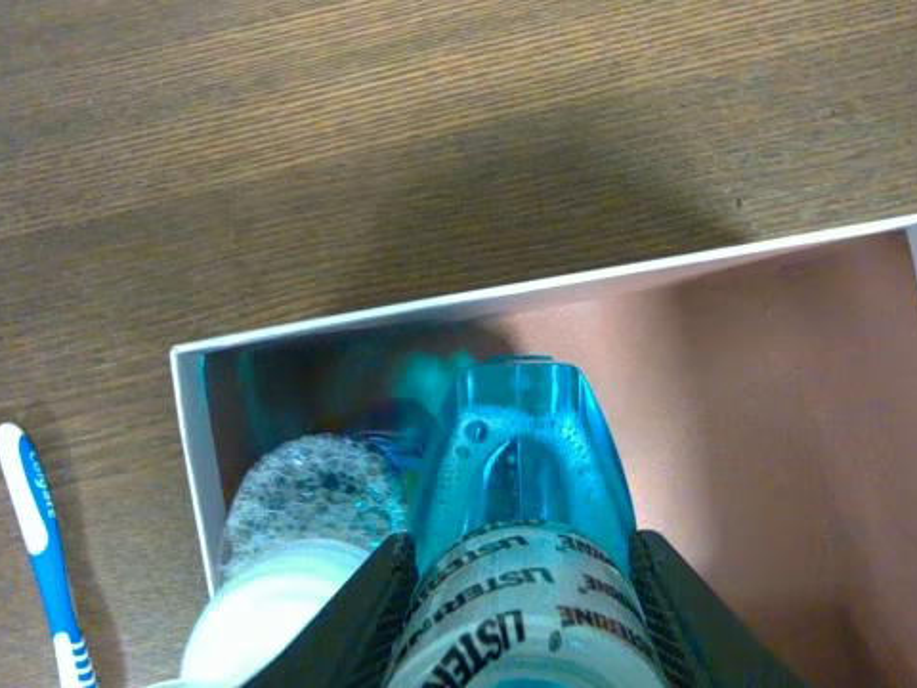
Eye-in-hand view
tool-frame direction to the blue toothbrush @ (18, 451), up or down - Down.
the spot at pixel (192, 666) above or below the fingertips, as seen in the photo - Below.
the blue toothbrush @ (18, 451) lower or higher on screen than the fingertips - Higher.
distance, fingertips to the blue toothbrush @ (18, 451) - 0.233 m.
